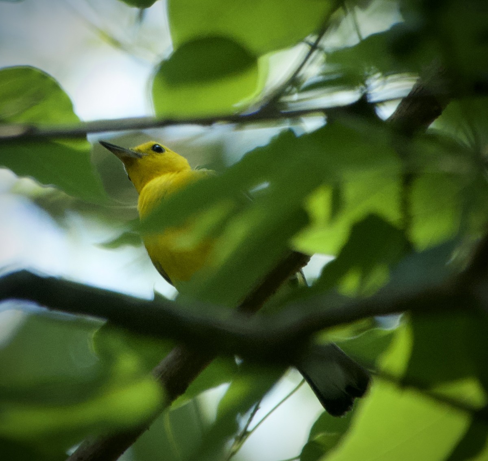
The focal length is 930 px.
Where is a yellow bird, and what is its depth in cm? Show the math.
Position in the image: (185, 262)
Edge pixels: (103, 141), (351, 405)
Size in the image = √((351 - 103)² + (405 - 141)²) = 362 px
Physical size ≈ 13.3 cm
Depth = focal length · physical size / size in the image = 930 · 13.3 / 362 = 34.2 cm
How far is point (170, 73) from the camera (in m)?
0.206
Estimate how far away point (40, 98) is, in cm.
22.9
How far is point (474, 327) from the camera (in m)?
0.178
